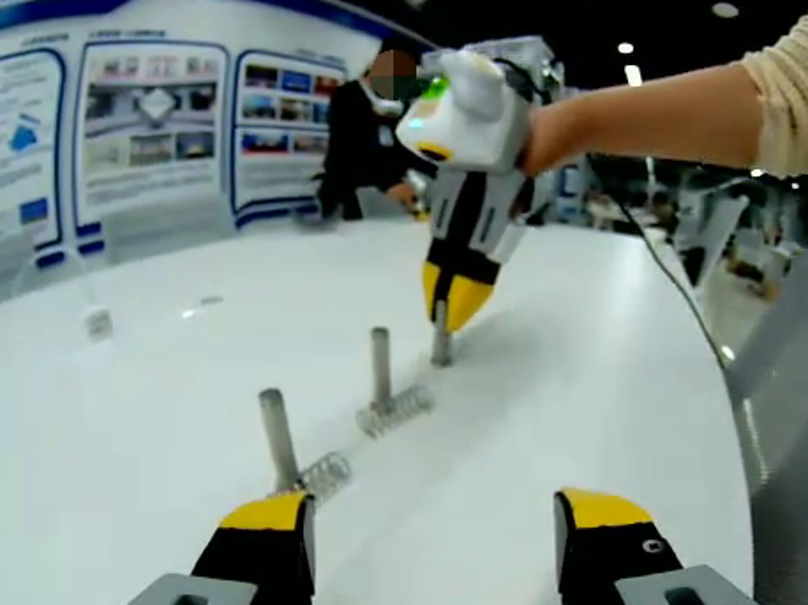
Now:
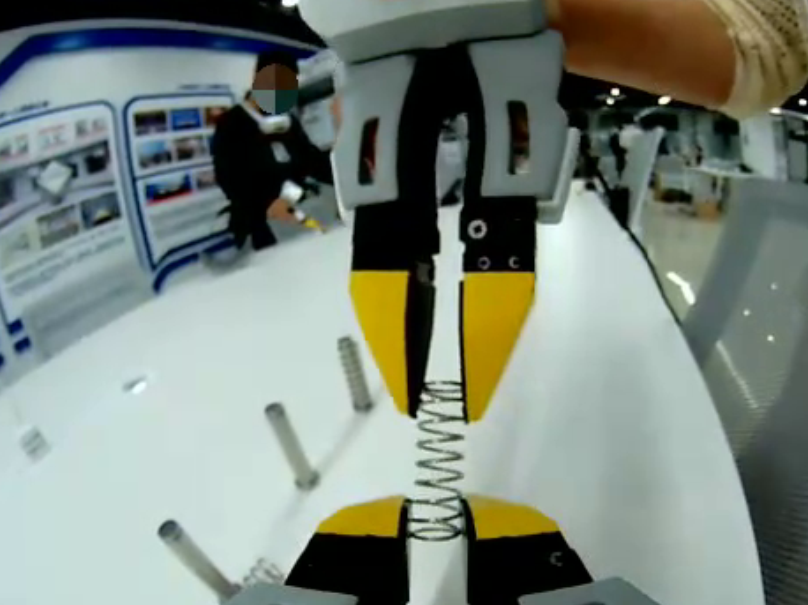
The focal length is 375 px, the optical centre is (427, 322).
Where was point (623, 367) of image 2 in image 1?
[664, 389]
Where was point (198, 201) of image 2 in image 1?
[291, 163]
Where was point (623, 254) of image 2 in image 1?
[685, 305]
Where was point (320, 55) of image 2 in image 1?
[436, 52]
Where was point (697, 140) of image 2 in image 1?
[780, 220]
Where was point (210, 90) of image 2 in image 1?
[325, 61]
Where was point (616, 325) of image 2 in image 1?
[665, 357]
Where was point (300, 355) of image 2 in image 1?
[383, 314]
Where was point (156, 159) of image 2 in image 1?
[259, 112]
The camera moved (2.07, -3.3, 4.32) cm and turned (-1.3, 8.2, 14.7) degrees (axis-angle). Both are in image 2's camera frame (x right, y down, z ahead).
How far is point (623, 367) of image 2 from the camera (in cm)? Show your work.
Same point in image 1: (664, 389)
Lens distortion: too large to triangulate
Estimated depth ≈ 27.0 cm
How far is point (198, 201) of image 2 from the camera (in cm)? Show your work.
Same point in image 1: (291, 163)
Lens distortion: too large to triangulate
Estimated depth ≈ 204.4 cm
